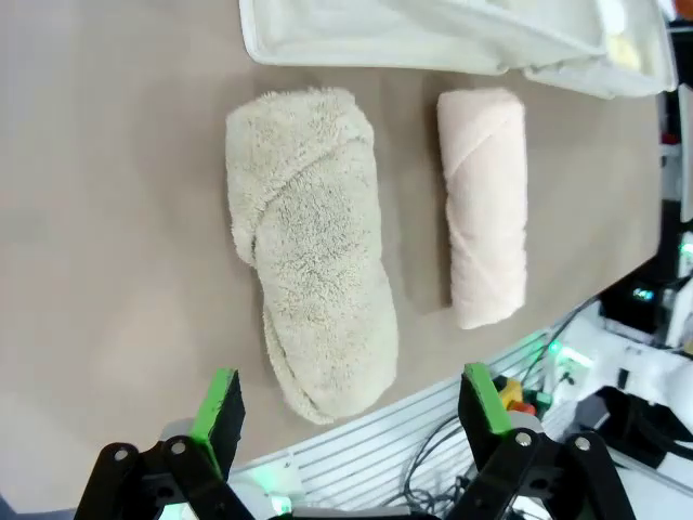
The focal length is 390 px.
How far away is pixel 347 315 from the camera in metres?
0.232

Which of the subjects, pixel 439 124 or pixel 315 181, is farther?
pixel 439 124

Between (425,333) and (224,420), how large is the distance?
0.952ft

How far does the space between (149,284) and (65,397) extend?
11.2 centimetres

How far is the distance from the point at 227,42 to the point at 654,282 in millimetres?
1711

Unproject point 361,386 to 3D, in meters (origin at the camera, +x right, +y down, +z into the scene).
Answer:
(0.010, 0.078, 0.249)

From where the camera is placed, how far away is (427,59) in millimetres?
298

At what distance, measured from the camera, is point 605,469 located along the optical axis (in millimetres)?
76

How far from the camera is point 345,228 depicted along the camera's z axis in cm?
22.2

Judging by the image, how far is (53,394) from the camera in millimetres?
221

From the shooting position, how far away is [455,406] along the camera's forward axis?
65.3cm

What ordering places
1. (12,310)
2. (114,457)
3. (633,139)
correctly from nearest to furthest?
(114,457) < (12,310) < (633,139)

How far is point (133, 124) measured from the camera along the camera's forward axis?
0.221 metres

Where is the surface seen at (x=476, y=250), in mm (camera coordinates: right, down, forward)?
(112, -13, 323)

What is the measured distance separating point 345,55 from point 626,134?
0.568 m

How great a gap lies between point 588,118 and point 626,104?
18.1cm

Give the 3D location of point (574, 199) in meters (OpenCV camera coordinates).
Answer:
(0.312, -0.091, 0.471)

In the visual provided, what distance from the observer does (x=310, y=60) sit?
26.5cm

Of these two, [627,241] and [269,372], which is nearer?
[269,372]

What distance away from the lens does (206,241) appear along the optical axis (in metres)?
0.262

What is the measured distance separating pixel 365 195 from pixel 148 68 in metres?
0.169

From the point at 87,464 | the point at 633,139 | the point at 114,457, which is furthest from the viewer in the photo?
the point at 633,139

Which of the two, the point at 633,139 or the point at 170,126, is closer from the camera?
the point at 170,126
